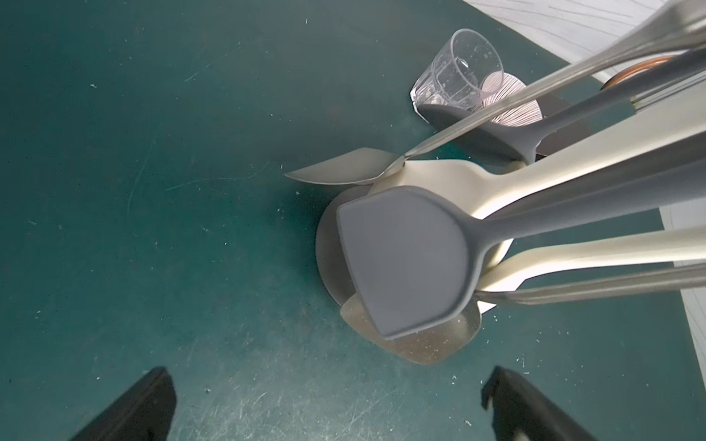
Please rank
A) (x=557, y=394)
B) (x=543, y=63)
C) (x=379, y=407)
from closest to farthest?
1. (x=379, y=407)
2. (x=557, y=394)
3. (x=543, y=63)

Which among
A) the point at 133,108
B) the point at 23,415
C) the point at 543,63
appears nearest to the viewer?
the point at 23,415

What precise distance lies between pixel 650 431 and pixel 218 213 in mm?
644

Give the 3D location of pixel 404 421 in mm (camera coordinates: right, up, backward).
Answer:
(50, -186, -341)

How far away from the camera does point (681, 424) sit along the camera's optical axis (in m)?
0.544

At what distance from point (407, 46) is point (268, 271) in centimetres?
36.2

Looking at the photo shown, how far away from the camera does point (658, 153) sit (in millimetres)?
107

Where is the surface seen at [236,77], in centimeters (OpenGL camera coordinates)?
(-12.6, 14.4, -33.8)

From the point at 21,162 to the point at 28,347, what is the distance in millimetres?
132

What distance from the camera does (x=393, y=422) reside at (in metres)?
0.335

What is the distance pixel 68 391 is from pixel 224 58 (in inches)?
11.99

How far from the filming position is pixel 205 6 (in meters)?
0.339

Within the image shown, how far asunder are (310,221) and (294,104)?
0.419 feet

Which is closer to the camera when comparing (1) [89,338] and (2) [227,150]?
(1) [89,338]

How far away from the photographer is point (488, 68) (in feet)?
1.370

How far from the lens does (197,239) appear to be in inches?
11.31

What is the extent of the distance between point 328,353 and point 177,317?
0.139m

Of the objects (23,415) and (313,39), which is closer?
(23,415)

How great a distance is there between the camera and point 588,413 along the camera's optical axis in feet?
1.507

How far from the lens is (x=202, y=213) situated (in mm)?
293

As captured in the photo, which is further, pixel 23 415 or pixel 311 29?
pixel 311 29

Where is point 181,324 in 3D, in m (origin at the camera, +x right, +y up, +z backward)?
(-0.143, -0.080, -0.268)

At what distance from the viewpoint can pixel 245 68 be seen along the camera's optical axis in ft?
1.133
